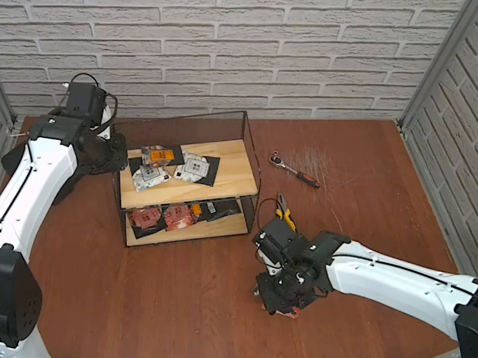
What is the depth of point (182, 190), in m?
0.882
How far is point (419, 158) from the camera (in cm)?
121.0
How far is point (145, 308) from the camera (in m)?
0.883
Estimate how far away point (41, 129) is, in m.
0.599
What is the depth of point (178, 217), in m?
0.991
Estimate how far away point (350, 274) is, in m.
0.569
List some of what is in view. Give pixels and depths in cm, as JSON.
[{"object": "black tea bag lower shelf", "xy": [211, 209], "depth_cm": 100.9}, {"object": "red handled ratchet wrench", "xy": [276, 157], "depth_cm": 112.0}, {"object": "red tea bag lower shelf", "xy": [141, 217], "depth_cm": 99.4}]
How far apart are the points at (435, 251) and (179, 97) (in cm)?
75.7
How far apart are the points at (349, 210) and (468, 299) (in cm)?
58.7
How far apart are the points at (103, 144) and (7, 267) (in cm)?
32.7
